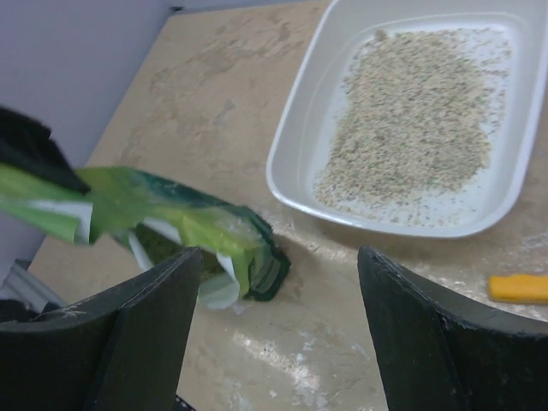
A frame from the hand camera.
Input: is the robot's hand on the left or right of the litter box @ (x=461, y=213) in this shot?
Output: left
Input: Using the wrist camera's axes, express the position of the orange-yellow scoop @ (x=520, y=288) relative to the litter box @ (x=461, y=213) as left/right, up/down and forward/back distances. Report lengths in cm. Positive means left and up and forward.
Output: [-2.1, -7.1, -6.6]
